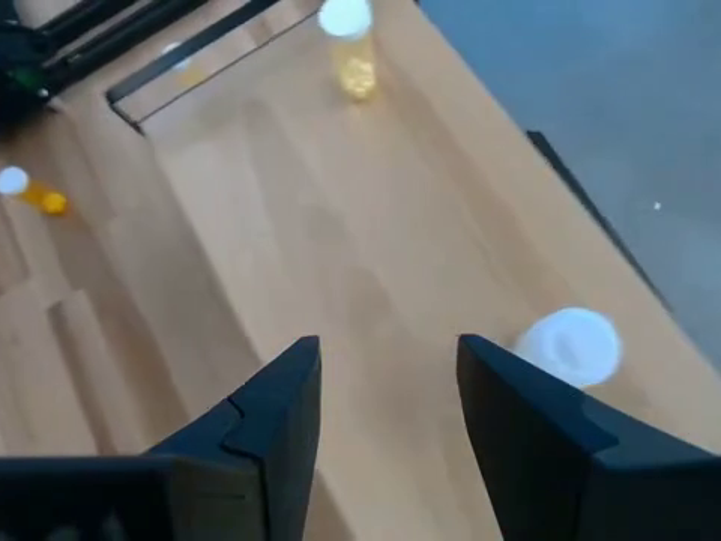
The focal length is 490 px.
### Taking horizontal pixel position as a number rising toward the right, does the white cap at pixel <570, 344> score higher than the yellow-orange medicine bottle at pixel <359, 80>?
yes

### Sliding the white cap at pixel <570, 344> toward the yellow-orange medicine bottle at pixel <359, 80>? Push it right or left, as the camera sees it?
left

